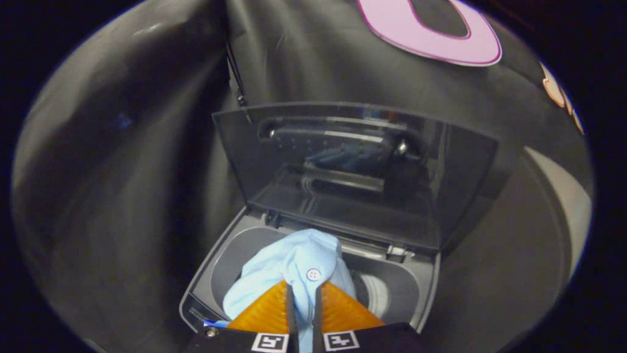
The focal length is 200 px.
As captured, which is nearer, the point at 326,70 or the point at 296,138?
the point at 296,138

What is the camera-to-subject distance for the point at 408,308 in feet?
0.637

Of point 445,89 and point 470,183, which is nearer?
point 470,183

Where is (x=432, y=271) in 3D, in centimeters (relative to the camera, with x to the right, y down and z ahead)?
(17.6, 15.0, 21.9)

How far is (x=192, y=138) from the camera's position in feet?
1.091

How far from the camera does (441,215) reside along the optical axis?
201 mm

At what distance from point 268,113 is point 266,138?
36 millimetres

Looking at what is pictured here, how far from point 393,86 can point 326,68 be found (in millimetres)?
133

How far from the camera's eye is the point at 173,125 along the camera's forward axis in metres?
0.287

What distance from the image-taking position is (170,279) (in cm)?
26.8

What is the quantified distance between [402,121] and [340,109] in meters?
0.059

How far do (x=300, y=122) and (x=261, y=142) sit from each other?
0.064 m

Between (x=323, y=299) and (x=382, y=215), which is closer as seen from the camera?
(x=323, y=299)

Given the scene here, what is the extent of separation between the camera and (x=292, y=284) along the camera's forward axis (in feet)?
0.371

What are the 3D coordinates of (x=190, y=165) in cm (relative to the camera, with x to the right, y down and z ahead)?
(-23.8, -3.2, 33.4)

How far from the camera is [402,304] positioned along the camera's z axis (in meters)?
0.216

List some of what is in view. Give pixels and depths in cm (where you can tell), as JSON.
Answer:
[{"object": "small grey top-loading washing machine", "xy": [199, 299], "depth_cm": 20.1}, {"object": "light blue garment", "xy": [294, 266], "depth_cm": 12.4}, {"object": "booth wall", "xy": [126, 187]}]

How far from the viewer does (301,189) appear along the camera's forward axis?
0.874 ft
